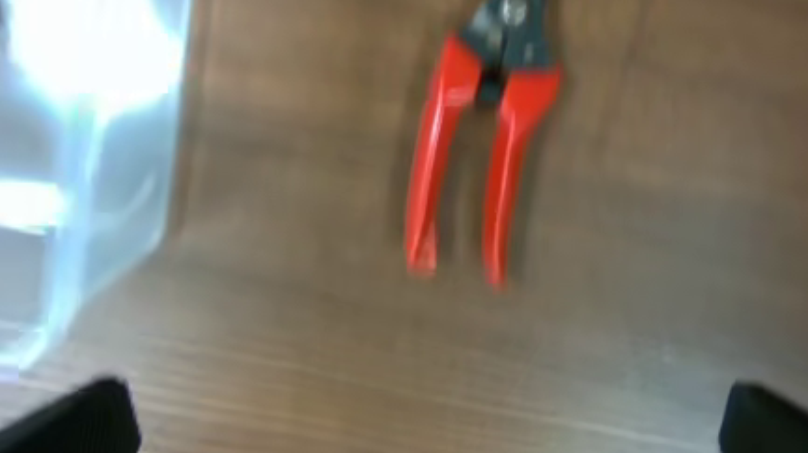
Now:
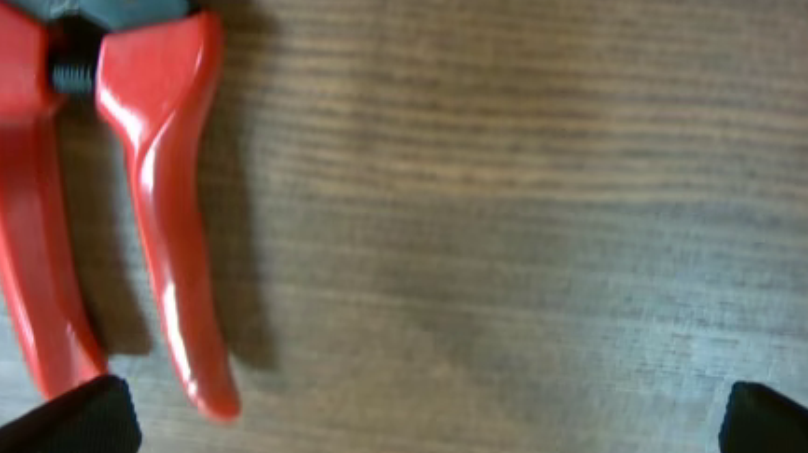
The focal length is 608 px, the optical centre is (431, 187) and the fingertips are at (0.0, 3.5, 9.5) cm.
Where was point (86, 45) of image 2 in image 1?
[499, 80]
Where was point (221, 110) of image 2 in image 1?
[544, 124]
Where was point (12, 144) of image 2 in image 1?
[450, 122]
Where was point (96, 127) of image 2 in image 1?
[488, 121]
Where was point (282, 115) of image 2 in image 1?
[565, 130]
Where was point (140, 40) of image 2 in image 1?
[528, 81]
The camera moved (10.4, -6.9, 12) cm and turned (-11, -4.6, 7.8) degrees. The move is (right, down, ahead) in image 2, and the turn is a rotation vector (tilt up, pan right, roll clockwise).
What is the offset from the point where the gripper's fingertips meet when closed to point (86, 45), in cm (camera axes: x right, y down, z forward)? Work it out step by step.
Same point in image 1: (499, 80)
Lens distortion: small
Corrected for the turn = (499, 80) rotated by (11, 4.6, -7.8) degrees = (530, -60)
Shift in x = 530 − 86 = 444 px
Pixels from centre = 530 − 431 = 99 px
Depth = (focal length × move right − pixels from centre × move ahead) ÷ shift = (608 × 10.4 − 99 × 12) ÷ 444 = (6323.2 − 1188) ÷ 444 = 5135.2 ÷ 444 = 11.6 cm
Right of the camera = (x − centre x) × depth ÷ focal length = (86 − 431) × 11.6 ÷ 608 = -6.6 cm
Down from the camera = (y − centre y) × depth ÷ focal length = (45 − 187) × 11.6 ÷ 608 = -2.7 cm
Offset = (right, down, depth) − fingertips = (-6.6, -2.7, 11.6) − (0.0, 3.5, 9.5) = (-6.6, -6.2, 2.1) cm
Would closing now pinch that exact spot? no
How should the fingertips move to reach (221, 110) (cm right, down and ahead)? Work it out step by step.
Same point in image 1: (544, 124)
Lens distortion: small
Corrected for the turn = (544, 124) rotated by (11, 4.6, -7.8) degrees = (583, -19)
Shift in x = 583 − 221 = 362 px
Pixels from centre = 583 − 431 = 152 px
Depth = (focal length × move right − pixels from centre × move ahead) ÷ shift = (608 × 10.4 − 152 × 12) ÷ 362 = (6323.2 − 1824) ÷ 362 = 4499.2 ÷ 362 = 12.4 cm
Right of the camera = (x − centre x) × depth ÷ focal length = (221 − 431) × 12.4 ÷ 608 = -4.3 cm
Down from the camera = (y − centre y) × depth ÷ focal length = (110 − 187) × 12.4 ÷ 608 = -1.6 cm
Offset = (right, down, depth) − fingertips = (-4.3, -1.6, 12.4) − (0.0, 3.5, 9.5) = (-4.3, -5.1, 2.9) cm
Would closing now pinch that exact spot? no
